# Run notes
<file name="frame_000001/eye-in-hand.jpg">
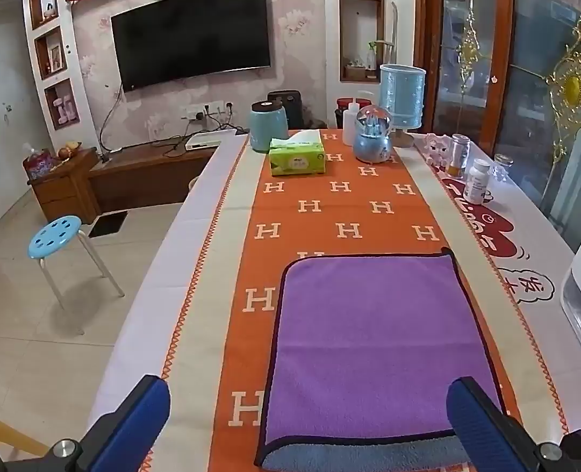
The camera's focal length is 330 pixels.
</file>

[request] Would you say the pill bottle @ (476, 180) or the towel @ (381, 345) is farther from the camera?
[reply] I'd go with the pill bottle.
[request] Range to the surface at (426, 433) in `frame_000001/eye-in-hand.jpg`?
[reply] Its depth is about 29 centimeters.
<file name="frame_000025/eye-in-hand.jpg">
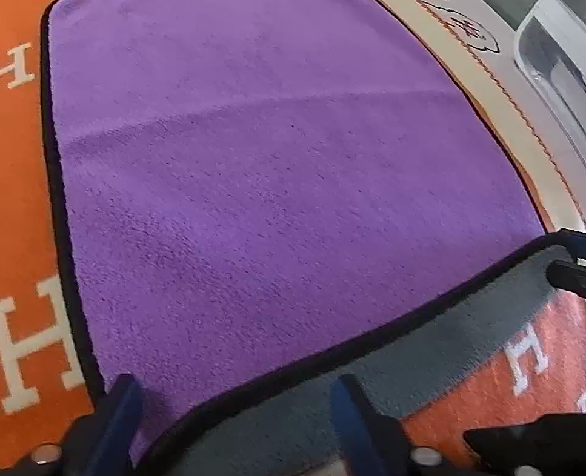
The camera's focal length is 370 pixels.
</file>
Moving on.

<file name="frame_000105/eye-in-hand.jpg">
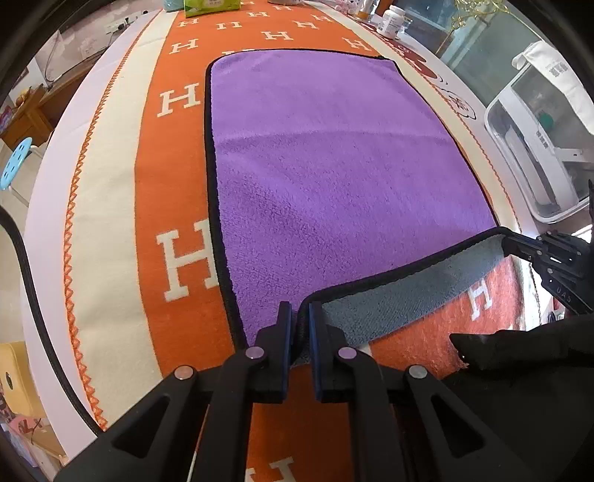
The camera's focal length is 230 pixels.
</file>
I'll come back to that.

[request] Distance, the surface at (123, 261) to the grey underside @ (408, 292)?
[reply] approx 19 centimeters
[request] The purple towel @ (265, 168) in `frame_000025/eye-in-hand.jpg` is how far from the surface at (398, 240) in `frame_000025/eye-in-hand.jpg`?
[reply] Approximately 7 centimeters.
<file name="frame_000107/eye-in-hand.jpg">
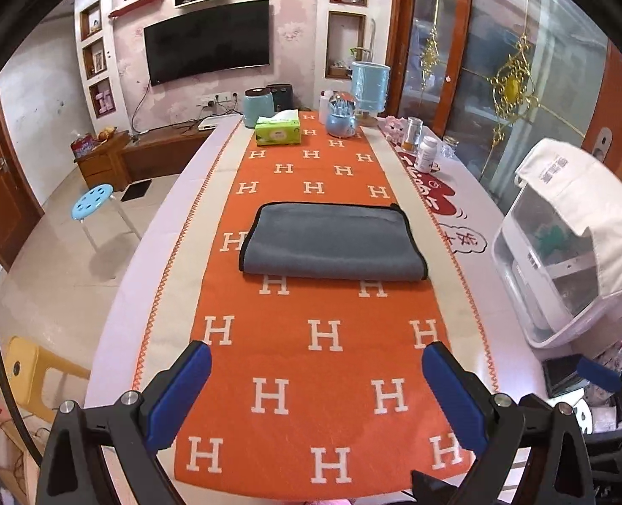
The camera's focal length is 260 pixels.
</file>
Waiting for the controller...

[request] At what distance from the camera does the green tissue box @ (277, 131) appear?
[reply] Somewhere near 70 centimeters.
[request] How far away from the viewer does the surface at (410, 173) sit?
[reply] Close to 65 centimeters.
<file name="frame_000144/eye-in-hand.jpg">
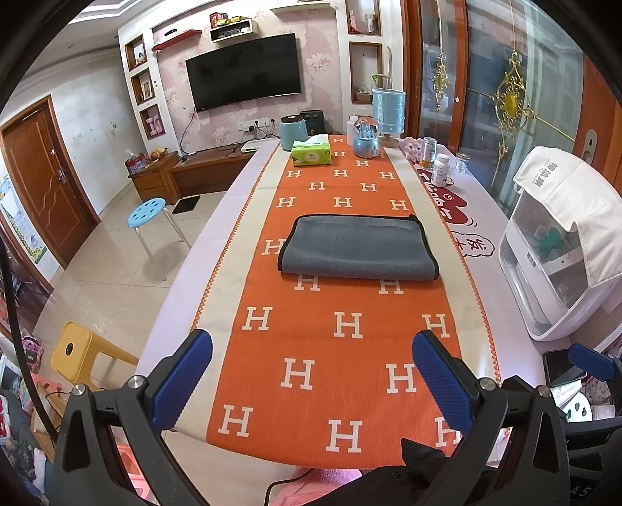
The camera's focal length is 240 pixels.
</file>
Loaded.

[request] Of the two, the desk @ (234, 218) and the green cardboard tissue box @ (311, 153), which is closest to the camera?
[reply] The desk is in front.
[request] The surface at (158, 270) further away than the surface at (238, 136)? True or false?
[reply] False.
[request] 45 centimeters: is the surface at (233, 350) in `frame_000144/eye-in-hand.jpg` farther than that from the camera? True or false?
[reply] False.
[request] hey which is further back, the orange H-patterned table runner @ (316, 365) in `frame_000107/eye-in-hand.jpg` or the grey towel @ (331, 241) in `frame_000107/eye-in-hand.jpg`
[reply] The grey towel is farther.
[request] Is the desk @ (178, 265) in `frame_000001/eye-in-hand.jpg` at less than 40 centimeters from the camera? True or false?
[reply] False.
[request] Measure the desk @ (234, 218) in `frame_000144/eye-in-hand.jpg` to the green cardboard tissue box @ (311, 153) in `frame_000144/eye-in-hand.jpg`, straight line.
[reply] About 36 centimeters apart.
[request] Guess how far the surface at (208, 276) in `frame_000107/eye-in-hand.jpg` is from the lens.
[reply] It's about 40 centimeters away.
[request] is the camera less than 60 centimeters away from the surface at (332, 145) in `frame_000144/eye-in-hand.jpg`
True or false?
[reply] False.
